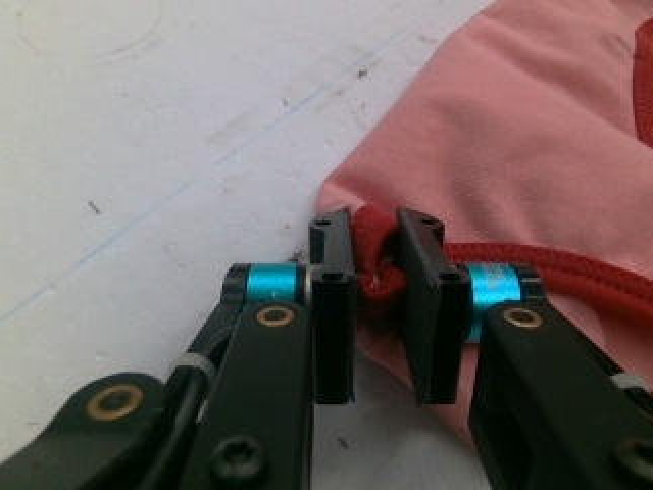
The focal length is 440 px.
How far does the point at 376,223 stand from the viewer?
98 millimetres

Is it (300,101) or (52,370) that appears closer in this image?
(52,370)

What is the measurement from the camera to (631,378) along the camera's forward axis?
0.210 ft

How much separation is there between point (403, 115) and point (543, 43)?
2.19 inches

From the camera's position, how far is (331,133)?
0.453 ft

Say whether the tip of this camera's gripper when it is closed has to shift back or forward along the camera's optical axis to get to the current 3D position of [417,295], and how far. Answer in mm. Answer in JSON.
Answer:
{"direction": "back", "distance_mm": 30}

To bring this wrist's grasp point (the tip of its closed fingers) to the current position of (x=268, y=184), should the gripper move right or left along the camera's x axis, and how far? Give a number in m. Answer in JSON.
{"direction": "left", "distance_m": 0.028}

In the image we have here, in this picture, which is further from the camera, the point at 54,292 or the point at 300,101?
the point at 300,101

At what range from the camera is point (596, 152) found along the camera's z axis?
0.338 ft

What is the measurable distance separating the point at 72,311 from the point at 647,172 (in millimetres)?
138

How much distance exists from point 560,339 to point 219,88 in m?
0.126

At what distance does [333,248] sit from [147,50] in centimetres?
11.5

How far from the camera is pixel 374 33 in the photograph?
164 millimetres

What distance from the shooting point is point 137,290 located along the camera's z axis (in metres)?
0.110

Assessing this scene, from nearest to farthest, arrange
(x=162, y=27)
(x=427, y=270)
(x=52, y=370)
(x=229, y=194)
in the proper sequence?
1. (x=427, y=270)
2. (x=52, y=370)
3. (x=229, y=194)
4. (x=162, y=27)

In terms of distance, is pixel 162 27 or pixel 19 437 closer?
pixel 19 437

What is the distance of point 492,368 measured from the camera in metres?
0.069

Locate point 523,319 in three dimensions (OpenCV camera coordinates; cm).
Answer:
(3.2, 1.2, 7.0)

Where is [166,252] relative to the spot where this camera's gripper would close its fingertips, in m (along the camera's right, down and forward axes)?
(-0.053, 0.000, 0.004)

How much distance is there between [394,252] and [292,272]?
25 millimetres

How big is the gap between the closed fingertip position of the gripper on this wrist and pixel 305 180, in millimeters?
32

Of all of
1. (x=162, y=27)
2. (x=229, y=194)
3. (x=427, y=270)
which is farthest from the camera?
(x=162, y=27)

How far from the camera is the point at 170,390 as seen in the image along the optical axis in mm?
61

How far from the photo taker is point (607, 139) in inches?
4.11

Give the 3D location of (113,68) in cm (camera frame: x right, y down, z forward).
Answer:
(-7.1, -5.9, 14.8)

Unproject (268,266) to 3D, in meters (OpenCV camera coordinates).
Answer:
(-0.011, 0.004, 0.087)

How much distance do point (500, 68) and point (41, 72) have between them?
0.146 m
